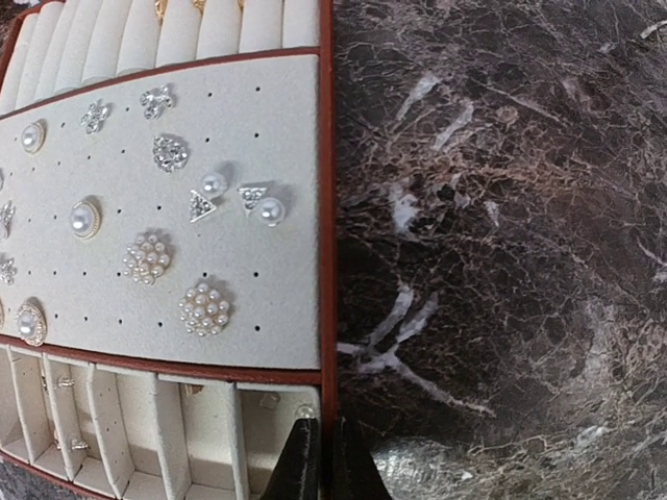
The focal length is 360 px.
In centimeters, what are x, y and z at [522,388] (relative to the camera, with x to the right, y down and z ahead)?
(7.0, 4.8, 10.6)

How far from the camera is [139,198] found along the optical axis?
9.3 cm

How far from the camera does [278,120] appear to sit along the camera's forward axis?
90mm

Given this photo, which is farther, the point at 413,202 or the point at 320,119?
the point at 413,202

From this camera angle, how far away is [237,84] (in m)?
0.09

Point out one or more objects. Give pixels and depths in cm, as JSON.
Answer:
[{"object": "flat cream slotted tray", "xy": [280, 126], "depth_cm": 9.0}]

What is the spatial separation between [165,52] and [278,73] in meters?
0.04

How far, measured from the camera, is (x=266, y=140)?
0.09m

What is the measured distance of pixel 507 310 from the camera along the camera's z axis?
0.11 metres

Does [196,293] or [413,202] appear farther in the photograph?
[413,202]

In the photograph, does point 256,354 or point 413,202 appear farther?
point 413,202

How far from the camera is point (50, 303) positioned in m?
0.10

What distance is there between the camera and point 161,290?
92 mm

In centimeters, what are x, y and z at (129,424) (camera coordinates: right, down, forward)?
(-6.9, 6.2, 10.4)

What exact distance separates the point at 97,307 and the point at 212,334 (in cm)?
4.0

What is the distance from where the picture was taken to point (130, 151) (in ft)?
0.31

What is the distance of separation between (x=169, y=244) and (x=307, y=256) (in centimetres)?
3.9

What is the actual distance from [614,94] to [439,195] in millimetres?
98
